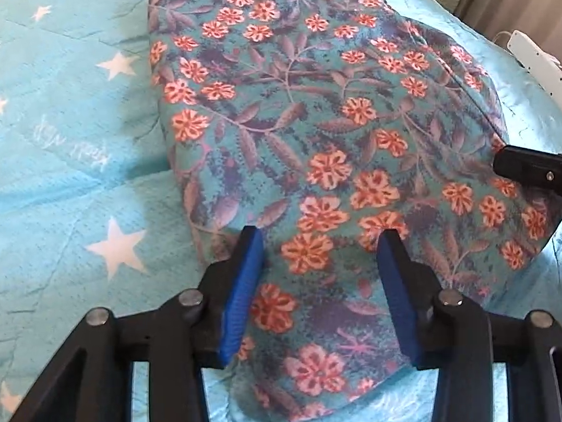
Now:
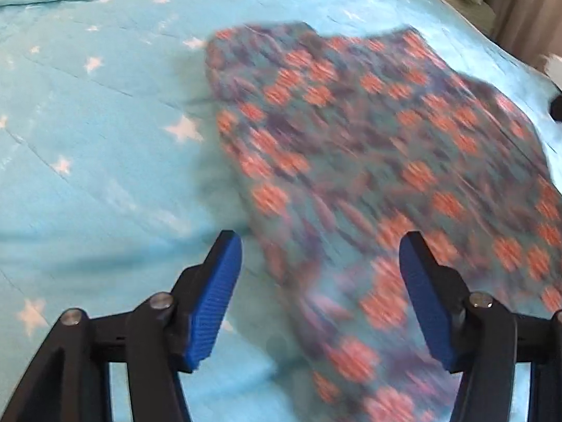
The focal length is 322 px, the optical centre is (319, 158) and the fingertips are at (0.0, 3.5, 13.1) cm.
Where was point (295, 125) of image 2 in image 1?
[229, 57]
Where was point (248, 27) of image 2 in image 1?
out of view
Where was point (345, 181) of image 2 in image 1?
[276, 112]
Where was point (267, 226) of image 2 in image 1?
[184, 156]
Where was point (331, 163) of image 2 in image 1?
[263, 94]
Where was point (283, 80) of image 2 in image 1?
[223, 17]
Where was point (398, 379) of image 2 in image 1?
[327, 338]
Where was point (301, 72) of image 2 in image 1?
[242, 11]
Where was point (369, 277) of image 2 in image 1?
[294, 218]
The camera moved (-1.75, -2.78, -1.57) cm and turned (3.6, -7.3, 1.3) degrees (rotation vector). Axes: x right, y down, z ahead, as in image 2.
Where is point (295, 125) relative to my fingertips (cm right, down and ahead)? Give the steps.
Match in image 1: (229, 57)
Lens distortion: too large to triangulate
Depth by eye ≈ 22.1 cm
Right of the camera = (x - centre x) * depth / focal length = (295 - 319) * 22.1 / 322 = -1.6 cm
Down from the camera = (y - centre y) * depth / focal length = (125 - 158) * 22.1 / 322 = -2.3 cm
From the fingertips = (right, down, depth) - fingertips = (-1.6, -2.3, 22.1) - (0.0, 3.5, 13.1) = (-1.6, -5.8, 9.0) cm
Between the fingers? no
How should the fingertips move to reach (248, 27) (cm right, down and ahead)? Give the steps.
Match in image 1: out of view, so can't triangulate
Depth by eye ≈ 25.6 cm
Right of the camera ≈ -6.0 cm
Down from the camera ≈ -11.2 cm
From the fingertips = (right, down, depth) - fingertips = (-6.0, -11.2, 25.6) - (0.0, 3.5, 13.1) = (-6.0, -14.7, 12.5) cm
Between the fingers? no
